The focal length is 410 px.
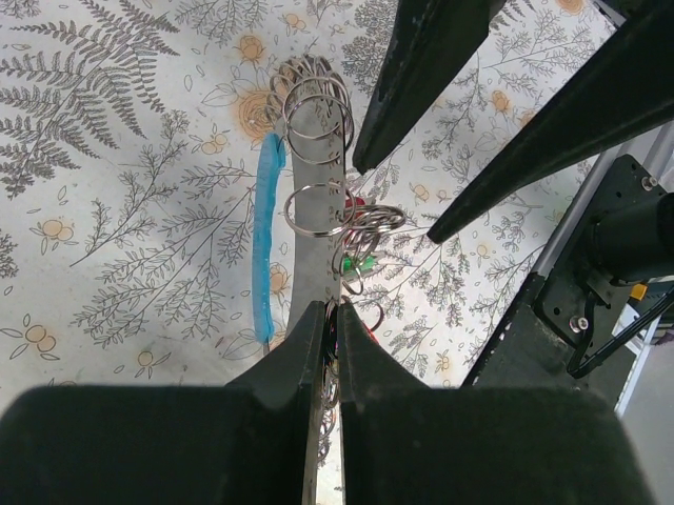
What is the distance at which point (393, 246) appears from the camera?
30.5 centimetres

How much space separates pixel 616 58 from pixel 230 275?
232 millimetres

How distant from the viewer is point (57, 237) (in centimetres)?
23.8

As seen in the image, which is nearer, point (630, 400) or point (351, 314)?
point (351, 314)

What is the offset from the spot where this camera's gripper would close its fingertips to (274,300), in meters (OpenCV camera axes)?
(-0.039, 0.009, 0.120)

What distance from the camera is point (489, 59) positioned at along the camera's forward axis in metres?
0.375

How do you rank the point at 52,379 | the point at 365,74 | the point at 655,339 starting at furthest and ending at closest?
the point at 655,339 > the point at 365,74 > the point at 52,379

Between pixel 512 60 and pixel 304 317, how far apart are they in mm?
373

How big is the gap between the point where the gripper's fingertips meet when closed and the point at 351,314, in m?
0.021

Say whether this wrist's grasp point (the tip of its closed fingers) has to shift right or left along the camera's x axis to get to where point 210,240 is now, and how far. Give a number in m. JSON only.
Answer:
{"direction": "left", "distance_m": 0.080}

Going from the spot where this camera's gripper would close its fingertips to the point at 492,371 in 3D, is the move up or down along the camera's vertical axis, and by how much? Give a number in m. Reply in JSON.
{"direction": "down", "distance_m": 0.067}

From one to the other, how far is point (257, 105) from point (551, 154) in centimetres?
24.9

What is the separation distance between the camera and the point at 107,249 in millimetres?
245

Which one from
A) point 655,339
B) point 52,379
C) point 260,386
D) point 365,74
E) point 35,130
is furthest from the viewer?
point 655,339

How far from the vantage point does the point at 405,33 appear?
0.306 ft

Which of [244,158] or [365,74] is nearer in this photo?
[244,158]

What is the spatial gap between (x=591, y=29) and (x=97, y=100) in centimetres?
47.7

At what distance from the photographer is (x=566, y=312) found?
0.329m

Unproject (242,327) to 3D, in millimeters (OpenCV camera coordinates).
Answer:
(-62, 44, 260)

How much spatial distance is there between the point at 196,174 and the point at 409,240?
0.519 ft

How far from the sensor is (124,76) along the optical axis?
0.882 feet

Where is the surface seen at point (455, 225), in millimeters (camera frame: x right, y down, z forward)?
(32, -9, 112)

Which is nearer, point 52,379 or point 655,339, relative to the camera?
point 52,379

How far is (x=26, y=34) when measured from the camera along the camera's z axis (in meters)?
0.255

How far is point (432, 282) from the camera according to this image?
309 millimetres

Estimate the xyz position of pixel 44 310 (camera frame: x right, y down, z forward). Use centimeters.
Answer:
(-16.6, 3.0, 22.8)

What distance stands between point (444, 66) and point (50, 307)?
24.1 centimetres
